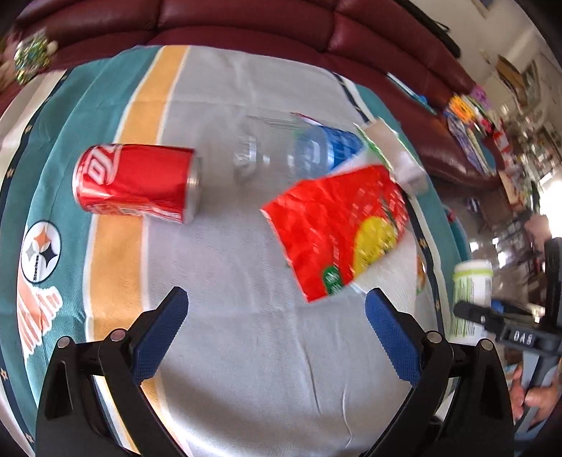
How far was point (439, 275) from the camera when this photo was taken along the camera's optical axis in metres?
0.26

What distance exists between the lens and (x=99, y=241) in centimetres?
13.7

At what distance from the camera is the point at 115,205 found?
120mm

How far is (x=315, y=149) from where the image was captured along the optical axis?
0.19m

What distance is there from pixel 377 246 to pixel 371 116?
1.065 feet

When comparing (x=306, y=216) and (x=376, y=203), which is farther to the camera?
(x=376, y=203)

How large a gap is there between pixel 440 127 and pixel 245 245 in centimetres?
112.1

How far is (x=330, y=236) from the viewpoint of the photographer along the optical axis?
14.9 centimetres

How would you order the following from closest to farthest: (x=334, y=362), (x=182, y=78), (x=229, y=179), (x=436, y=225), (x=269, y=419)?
1. (x=269, y=419)
2. (x=334, y=362)
3. (x=229, y=179)
4. (x=182, y=78)
5. (x=436, y=225)

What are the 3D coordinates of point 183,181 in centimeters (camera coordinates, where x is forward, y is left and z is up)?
(12.8, 6.1, 3.0)

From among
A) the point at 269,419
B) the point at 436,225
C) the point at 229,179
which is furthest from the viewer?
the point at 436,225

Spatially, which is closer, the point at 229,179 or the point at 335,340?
the point at 335,340

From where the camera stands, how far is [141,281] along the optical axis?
14.0 cm

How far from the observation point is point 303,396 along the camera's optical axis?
144mm

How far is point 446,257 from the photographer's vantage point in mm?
279

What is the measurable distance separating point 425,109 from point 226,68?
3.298 feet

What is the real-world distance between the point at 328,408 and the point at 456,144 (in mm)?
1292

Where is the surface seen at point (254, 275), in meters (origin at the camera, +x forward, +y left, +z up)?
(0.175, 0.021, -0.037)

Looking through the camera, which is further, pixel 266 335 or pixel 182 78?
pixel 182 78

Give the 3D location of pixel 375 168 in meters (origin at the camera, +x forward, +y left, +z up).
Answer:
(0.193, -0.090, 0.057)

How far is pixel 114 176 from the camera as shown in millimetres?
111

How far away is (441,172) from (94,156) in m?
1.06
